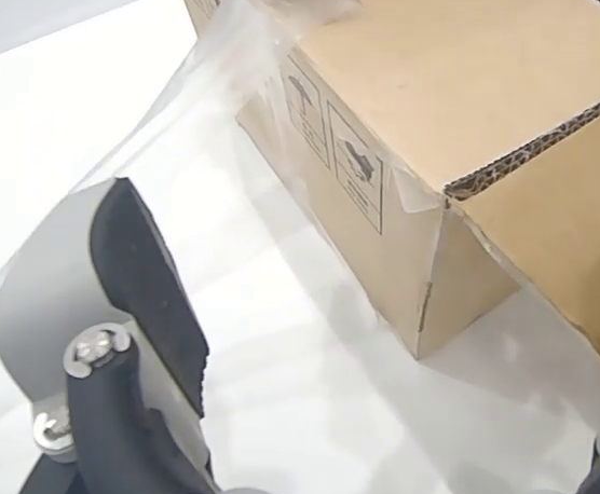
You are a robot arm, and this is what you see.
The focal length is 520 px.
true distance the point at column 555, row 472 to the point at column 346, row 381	11.4cm
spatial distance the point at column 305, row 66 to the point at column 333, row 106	1.8cm
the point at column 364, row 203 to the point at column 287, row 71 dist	5.8cm
